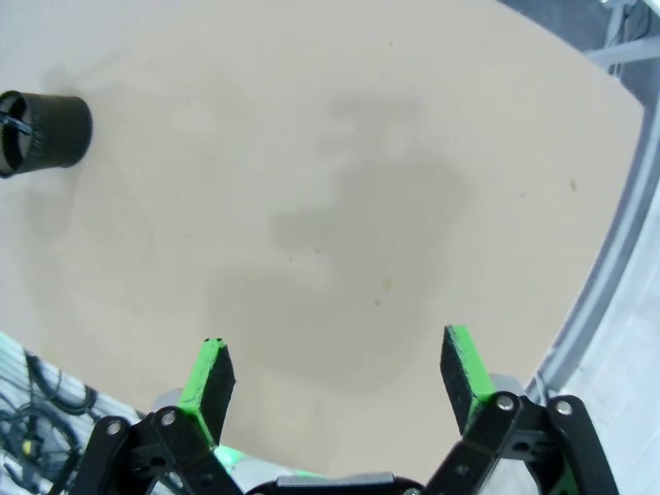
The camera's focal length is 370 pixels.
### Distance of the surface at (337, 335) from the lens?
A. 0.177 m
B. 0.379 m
B

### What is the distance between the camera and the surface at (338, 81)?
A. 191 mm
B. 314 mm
B

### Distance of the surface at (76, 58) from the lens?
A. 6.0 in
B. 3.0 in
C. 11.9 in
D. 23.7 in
C

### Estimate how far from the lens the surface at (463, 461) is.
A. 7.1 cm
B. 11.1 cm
A

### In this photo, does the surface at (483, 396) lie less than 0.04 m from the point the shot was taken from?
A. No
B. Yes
A

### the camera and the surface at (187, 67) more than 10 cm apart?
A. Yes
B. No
A

